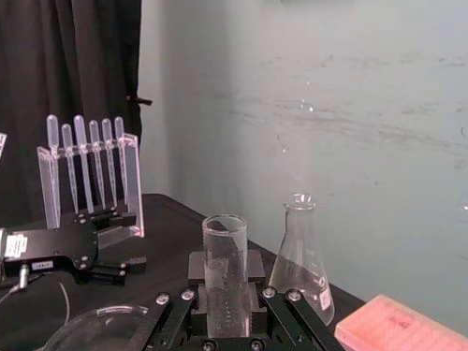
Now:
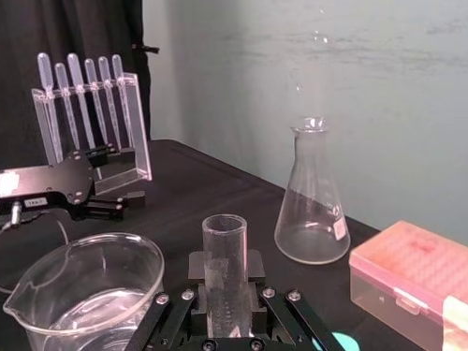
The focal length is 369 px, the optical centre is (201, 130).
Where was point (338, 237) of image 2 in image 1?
[323, 307]
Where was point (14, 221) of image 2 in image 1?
[22, 285]
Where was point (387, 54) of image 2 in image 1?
[367, 127]
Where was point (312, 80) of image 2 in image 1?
[297, 144]
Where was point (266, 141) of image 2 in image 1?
[252, 198]
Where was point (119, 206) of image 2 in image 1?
[122, 272]
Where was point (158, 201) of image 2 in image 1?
[151, 260]
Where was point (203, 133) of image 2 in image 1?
[190, 184]
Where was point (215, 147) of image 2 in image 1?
[202, 199]
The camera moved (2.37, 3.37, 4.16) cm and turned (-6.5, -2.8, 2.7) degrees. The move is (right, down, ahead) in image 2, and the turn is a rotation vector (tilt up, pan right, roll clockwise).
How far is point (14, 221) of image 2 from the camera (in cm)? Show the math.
In image 1: (22, 285)
Lens distortion: small
With the camera's turn undone = (22, 285) rotated by (6.5, 2.8, -2.7) degrees = (56, 242)
Shift in x = 56 - 14 = 42 px
Pixels from centre = 56 - 201 = -145 px
Depth = (focal length · move right - pixels from centre · move ahead) / shift = (369 · 2.37 - (-145) · 4.16) / 42 = (874.53 - (-603.2)) / 42 = 1477.73 / 42 = 35.2 cm
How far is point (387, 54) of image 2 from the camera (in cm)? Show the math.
In image 1: (367, 127)
Lens distortion: small
With the camera's turn undone = (367, 127) rotated by (6.5, 2.8, -2.7) degrees = (389, 76)
Shift in y = 76 - 54 = 22 px
Pixels from centre = 76 - 130 = -54 px
Depth = (focal length · move down - pixels from centre · move ahead) / shift = (369 · 3.37 - (-54) · 4.16) / 22 = (1243.53 - (-224.64)) / 22 = 1468.17 / 22 = 66.7 cm
